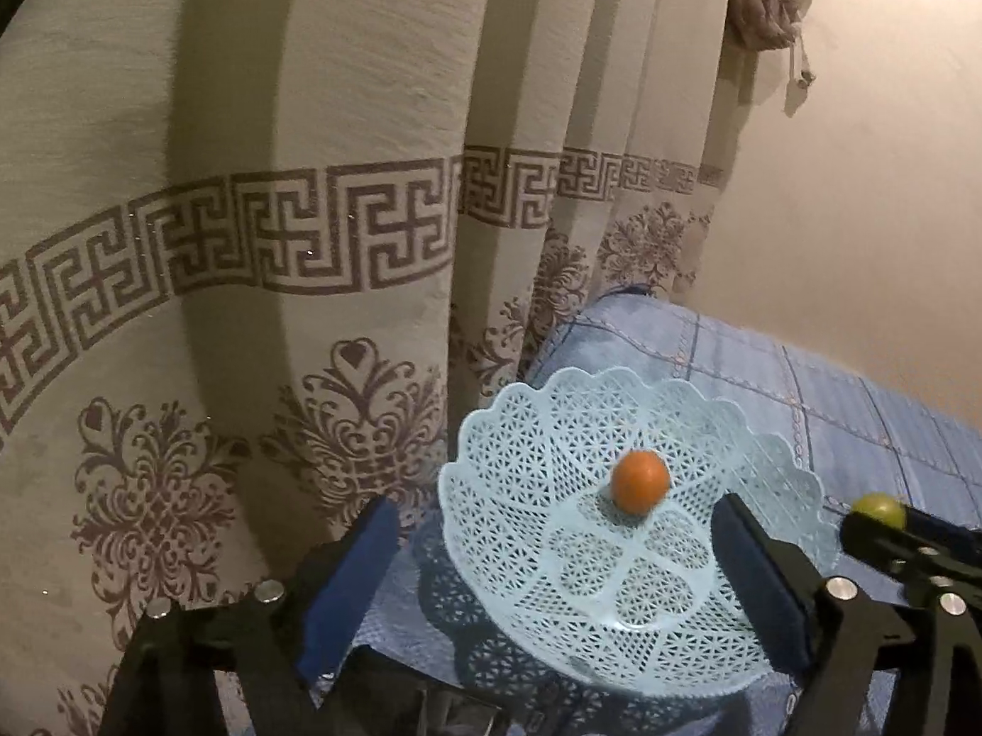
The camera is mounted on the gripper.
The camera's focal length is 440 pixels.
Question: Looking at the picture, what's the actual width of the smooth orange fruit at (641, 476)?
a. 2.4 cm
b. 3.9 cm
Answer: b. 3.9 cm

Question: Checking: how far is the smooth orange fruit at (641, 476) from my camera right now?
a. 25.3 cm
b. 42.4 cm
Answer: a. 25.3 cm

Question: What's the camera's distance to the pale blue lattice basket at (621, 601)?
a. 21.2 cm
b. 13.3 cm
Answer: a. 21.2 cm

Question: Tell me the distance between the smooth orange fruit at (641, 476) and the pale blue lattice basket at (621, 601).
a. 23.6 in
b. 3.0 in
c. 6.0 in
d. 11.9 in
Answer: b. 3.0 in

